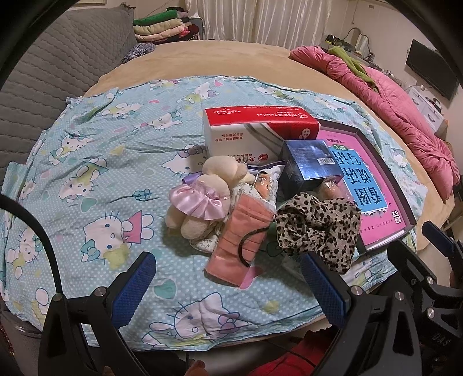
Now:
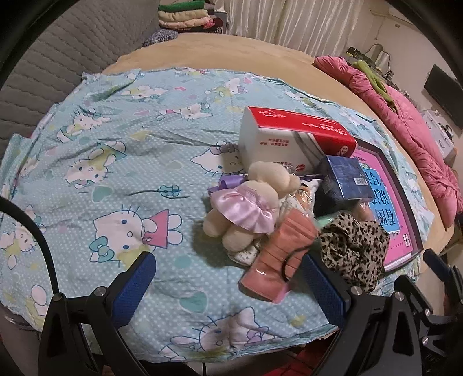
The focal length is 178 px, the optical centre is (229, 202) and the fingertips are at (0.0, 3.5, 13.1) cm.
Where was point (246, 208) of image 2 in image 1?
[195, 199]
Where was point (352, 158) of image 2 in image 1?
[319, 140]
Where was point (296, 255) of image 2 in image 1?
[251, 238]
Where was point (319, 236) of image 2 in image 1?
[275, 218]
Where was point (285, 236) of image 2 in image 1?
[236, 221]
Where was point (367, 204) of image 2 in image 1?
[333, 182]
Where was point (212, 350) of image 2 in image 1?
[190, 337]
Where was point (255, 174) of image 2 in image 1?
[206, 168]
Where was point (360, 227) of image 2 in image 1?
[321, 205]
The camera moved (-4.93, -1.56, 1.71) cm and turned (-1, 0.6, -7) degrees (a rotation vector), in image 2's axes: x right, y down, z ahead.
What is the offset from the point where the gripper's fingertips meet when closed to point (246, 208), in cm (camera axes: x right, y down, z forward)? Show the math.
Same point in image 1: (195, 199)
Lens distortion: small
With the camera's turn undone = (195, 199) rotated by (1, -0.6, 7) degrees = (194, 192)
Disparity in x = 194 - 246 = -52 px
Pixels from centre = 194 - 229 = -35 px
Depth = (focal length × move right - pixels from centre × move ahead) / disparity = (178 × (-4.93) - (-35) × 1.71) / (-52) = (-877.54 - (-59.85)) / (-52) = -817.69 / (-52) = 15.7 cm
Right of the camera = (x - centre x) × depth / focal length = (246 - 229) × 15.7 / 178 = 1.5 cm
Down from the camera = (y - centre y) × depth / focal length = (208 - 202) × 15.7 / 178 = 0.5 cm
From the fingertips = (right, down, depth) - fingertips = (1.5, 0.5, 15.7) - (0.0, 3.5, 13.1) = (1.5, -3.0, 2.6) cm
Between the fingers? no
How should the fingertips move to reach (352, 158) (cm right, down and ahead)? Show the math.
Same point in image 1: (319, 140)
Lens distortion: too large to triangulate
Estimated depth ≈ 22.6 cm
Right of the camera ≈ 19.2 cm
Down from the camera ≈ -6.9 cm
From the fingertips = (right, down, depth) - fingertips = (19.2, -6.9, 22.6) - (0.0, 3.5, 13.1) = (19.2, -10.4, 9.5) cm
Between the fingers? no
